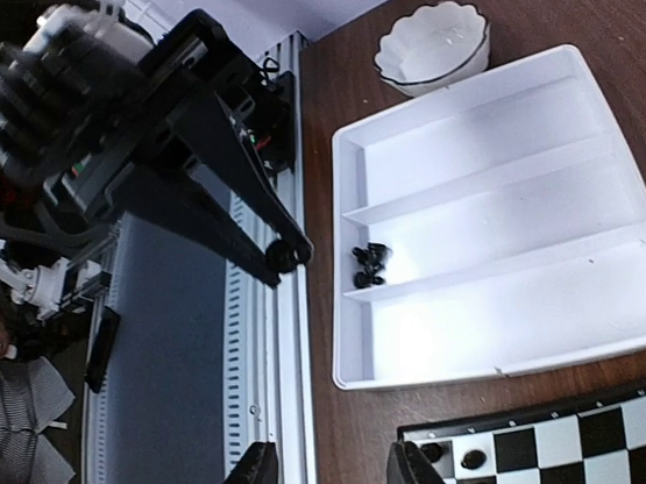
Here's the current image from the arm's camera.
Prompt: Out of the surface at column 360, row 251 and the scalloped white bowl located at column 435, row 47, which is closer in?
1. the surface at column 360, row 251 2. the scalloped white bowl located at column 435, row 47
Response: 1. the surface at column 360, row 251

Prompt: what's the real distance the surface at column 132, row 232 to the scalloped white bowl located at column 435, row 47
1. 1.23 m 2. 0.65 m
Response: 2. 0.65 m

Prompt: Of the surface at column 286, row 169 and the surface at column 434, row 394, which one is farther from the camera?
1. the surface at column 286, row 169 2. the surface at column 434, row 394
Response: 1. the surface at column 286, row 169

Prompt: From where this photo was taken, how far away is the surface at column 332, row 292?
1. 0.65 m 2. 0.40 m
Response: 2. 0.40 m

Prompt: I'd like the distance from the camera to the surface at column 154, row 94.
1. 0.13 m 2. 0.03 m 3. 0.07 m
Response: 1. 0.13 m

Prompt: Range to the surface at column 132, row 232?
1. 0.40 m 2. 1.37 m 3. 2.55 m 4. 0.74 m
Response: 4. 0.74 m

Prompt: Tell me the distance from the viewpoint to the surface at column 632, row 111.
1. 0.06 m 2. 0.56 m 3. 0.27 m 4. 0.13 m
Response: 3. 0.27 m

